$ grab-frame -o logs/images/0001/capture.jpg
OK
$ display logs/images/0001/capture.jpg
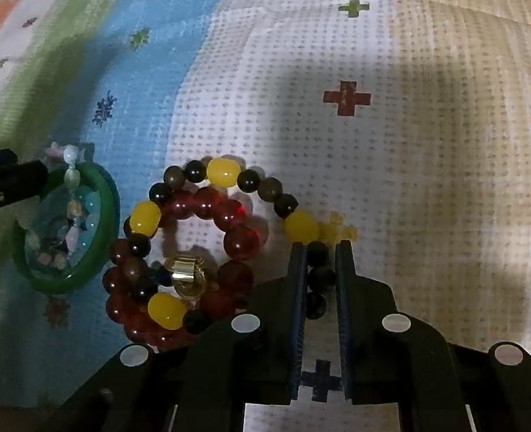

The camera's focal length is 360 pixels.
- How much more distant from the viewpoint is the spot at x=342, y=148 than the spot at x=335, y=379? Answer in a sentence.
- Relative to the camera, the spot at x=342, y=148 is deeper than the spot at x=335, y=379 by 0.023 meters.
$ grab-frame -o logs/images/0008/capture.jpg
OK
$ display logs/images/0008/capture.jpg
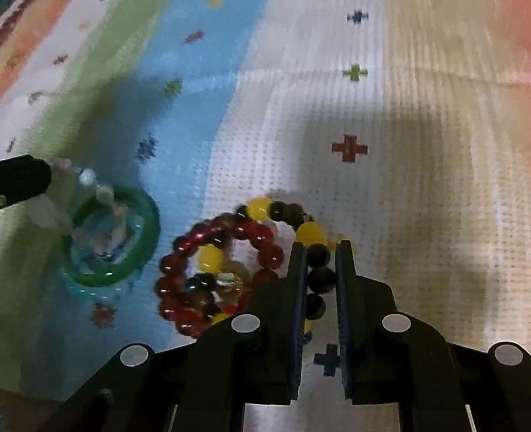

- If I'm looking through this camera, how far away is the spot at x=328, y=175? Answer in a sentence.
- The camera sees the spot at x=328, y=175 at a depth of 0.196 meters.
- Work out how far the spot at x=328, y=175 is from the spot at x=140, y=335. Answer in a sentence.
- The distance of the spot at x=328, y=175 from the spot at x=140, y=335 is about 0.145 meters.
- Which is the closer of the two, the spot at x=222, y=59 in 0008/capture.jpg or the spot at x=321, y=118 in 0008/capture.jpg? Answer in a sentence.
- Measured from the camera, the closer of the spot at x=222, y=59 in 0008/capture.jpg and the spot at x=321, y=118 in 0008/capture.jpg is the spot at x=321, y=118 in 0008/capture.jpg.
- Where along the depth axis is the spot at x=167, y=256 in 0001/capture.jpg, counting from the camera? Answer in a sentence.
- Along the camera's viewing axis, the spot at x=167, y=256 in 0001/capture.jpg is 0.154 meters out.
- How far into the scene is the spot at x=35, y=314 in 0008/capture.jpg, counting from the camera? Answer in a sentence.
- Looking through the camera, the spot at x=35, y=314 in 0008/capture.jpg is about 0.217 meters away.
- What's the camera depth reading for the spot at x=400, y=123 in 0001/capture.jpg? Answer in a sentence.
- The z-distance from the camera to the spot at x=400, y=123 in 0001/capture.jpg is 0.137 meters.
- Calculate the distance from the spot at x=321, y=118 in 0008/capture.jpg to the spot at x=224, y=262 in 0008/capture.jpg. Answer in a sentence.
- The distance of the spot at x=321, y=118 in 0008/capture.jpg from the spot at x=224, y=262 in 0008/capture.jpg is about 0.104 meters.
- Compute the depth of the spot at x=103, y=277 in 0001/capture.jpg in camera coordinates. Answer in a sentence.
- The spot at x=103, y=277 in 0001/capture.jpg sits 0.149 meters from the camera.
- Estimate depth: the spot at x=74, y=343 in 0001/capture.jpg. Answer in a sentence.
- The spot at x=74, y=343 in 0001/capture.jpg is at a depth of 0.160 meters.
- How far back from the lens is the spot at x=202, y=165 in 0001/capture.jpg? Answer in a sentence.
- Measured from the camera, the spot at x=202, y=165 in 0001/capture.jpg is 0.155 meters away.
